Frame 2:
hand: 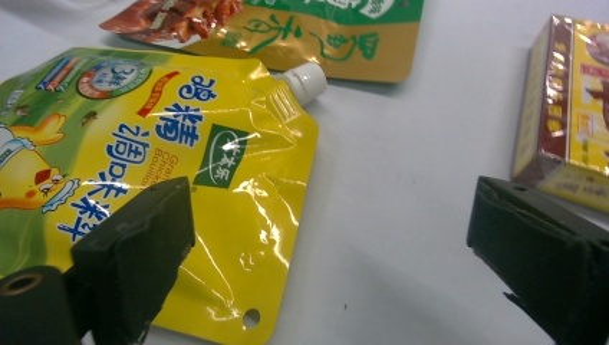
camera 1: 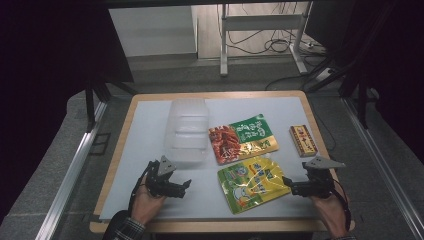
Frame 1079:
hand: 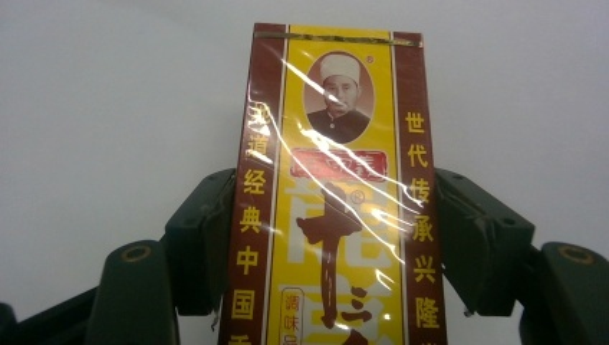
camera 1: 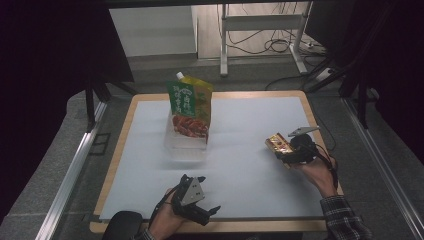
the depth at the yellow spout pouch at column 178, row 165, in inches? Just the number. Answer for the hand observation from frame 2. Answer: 5.9
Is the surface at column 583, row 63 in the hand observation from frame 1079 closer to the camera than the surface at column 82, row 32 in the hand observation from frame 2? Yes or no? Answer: Yes
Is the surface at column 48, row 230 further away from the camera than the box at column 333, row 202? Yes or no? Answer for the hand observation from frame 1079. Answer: Yes
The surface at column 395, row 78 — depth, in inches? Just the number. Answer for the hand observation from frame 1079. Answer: 3.8
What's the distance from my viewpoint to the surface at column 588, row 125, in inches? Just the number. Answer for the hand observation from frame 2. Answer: 5.5
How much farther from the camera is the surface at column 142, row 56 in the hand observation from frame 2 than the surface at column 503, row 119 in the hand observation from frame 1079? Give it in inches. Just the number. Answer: 1.5
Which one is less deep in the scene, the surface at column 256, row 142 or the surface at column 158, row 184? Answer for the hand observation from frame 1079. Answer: surface at column 256, row 142
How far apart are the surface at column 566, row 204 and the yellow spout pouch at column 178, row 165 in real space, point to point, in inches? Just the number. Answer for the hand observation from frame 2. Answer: 7.3
